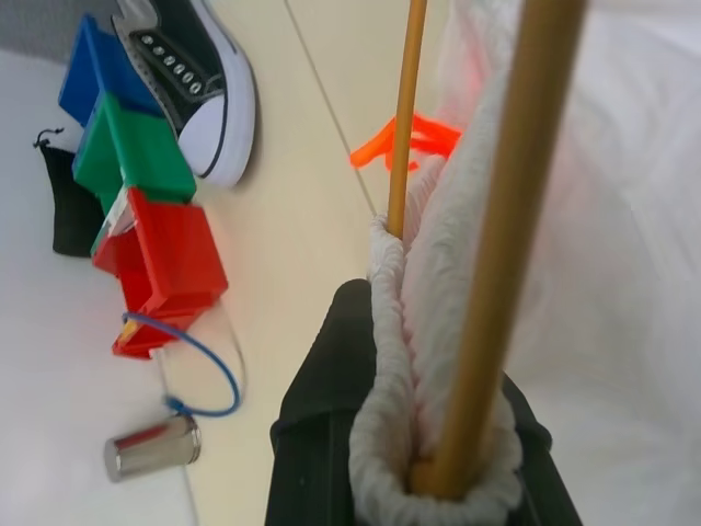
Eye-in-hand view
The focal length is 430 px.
1. Point 680,91: more than 0.08 meters from the lens or not? Write 1 for yes and 0 for no.
1
2. How much distance separates the camera from point 317,438 (metres)? A rough figure will do. Just the number.
0.07
3. Estimate how far point 621,47 lies from point 532,300 in the physical scene. Give it in metres. A rough figure will do. Just the number.
0.12
4. Depth reading at point 621,47 (metres)? A rough figure will do. Just the number.
0.18
5. Answer this for the image: point 211,270 closer to the camera than point 532,300? Write 1 for yes and 0 for no.
0
